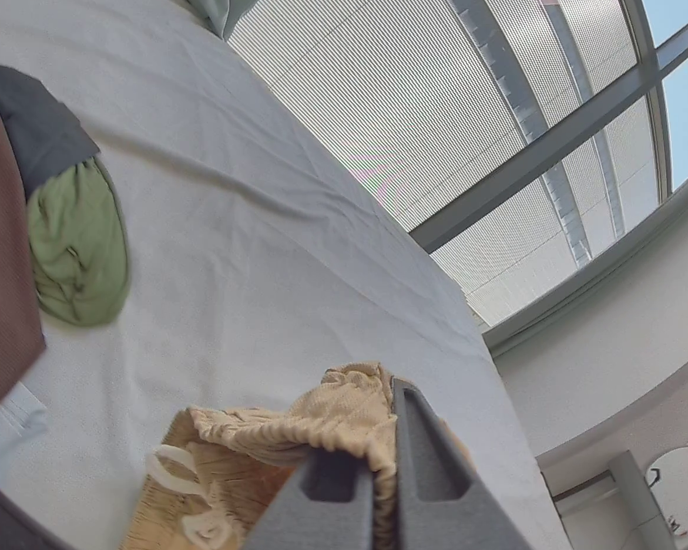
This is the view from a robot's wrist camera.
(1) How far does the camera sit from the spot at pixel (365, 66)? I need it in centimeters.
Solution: 97.5 centimeters
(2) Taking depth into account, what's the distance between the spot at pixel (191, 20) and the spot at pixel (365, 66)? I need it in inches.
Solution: 25.0 inches
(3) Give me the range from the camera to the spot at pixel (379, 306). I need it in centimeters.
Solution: 68.0 centimeters
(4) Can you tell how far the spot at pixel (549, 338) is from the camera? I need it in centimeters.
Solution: 175.8 centimeters
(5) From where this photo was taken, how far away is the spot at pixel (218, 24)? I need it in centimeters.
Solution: 73.3 centimeters
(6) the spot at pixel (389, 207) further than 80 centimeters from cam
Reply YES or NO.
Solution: YES
